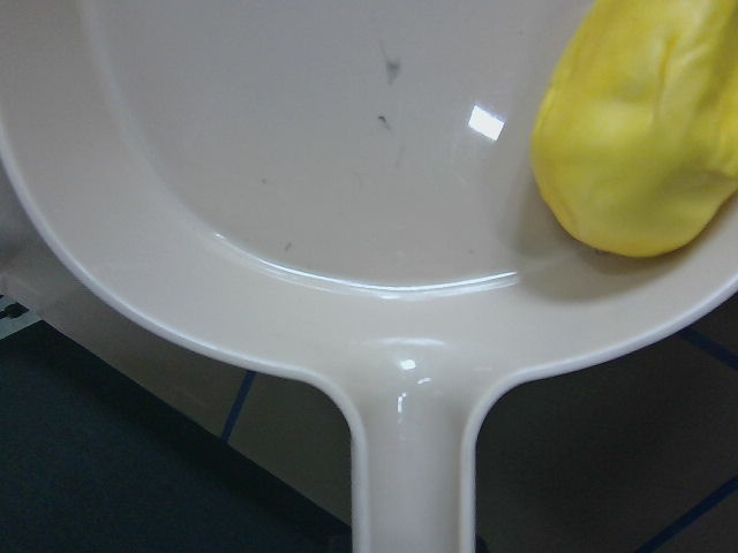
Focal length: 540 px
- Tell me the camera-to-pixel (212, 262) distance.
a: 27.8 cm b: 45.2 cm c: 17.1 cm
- c
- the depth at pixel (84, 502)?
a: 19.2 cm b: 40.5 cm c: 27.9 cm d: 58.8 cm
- d
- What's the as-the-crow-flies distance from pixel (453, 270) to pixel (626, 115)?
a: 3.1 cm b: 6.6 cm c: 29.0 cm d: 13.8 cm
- b
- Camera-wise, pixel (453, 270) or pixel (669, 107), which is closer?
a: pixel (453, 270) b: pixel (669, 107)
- b
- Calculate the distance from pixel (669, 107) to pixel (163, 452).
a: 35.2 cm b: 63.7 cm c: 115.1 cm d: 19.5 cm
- b
